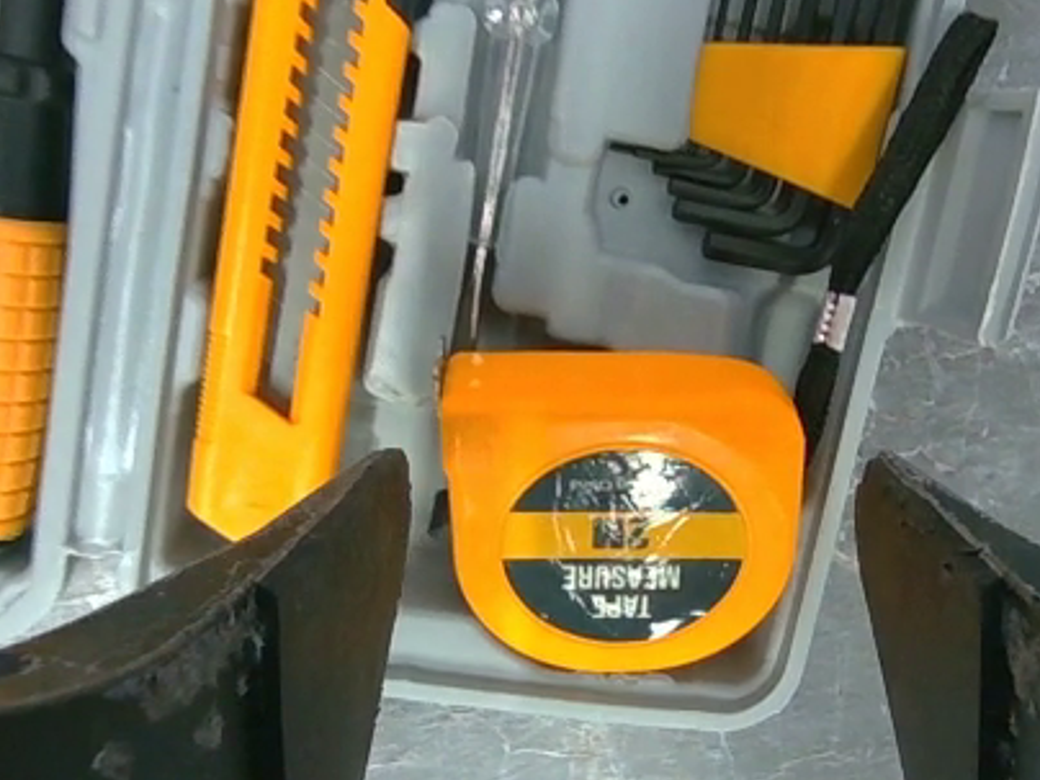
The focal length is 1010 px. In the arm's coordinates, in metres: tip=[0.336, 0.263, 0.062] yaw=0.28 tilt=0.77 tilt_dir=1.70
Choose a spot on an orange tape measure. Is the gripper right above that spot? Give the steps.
Orange tape measure: at (624, 510)
Going straight down, the gripper lands at: (621, 463)
Offset right in the image: about 0.001 m
Offset up in the image: about -0.009 m
Image right, in the arm's axes = (cos(yaw), sin(yaw)) = (cos(0.28), sin(0.28)) = (0.961, 0.276)
Image up, in the arm's axes = (-sin(yaw), cos(yaw)) = (-0.276, 0.961)
Move = offset right * image right + offset up * image up = 0.001 * (0.961, 0.276) + (-0.009) * (-0.276, 0.961) = (0.003, -0.008) m
Target = tip + move = (0.336, 0.263) + (0.003, -0.008) = (0.339, 0.255) m
Length of the move = sqrt(0.003^2 + (-0.008)^2) = 0.009 m
Lined up (within 0.02 m)? 0.009 < 0.02, so yes
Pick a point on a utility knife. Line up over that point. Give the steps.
Utility knife: at (315, 124)
Going straight down, the gripper lands at: (621, 463)
Offset right in the image: about -0.046 m
Offset up in the image: about 0.053 m
Image right, in the arm's axes = (cos(yaw), sin(yaw)) = (cos(0.28), sin(0.28)) = (0.961, 0.276)
Image up, in the arm's axes = (-sin(yaw), cos(yaw)) = (-0.276, 0.961)
Move = offset right * image right + offset up * image up = -0.046 * (0.961, 0.276) + 0.053 * (-0.276, 0.961) = (-0.059, 0.038) m
Target = tip + move = (0.336, 0.263) + (-0.059, 0.038) = (0.277, 0.301) m
Length of the move = sqrt((-0.059)^2 + 0.038^2) = 0.070 m
Already lined up (within 0.02 m)? 0.070 >= 0.02, so no
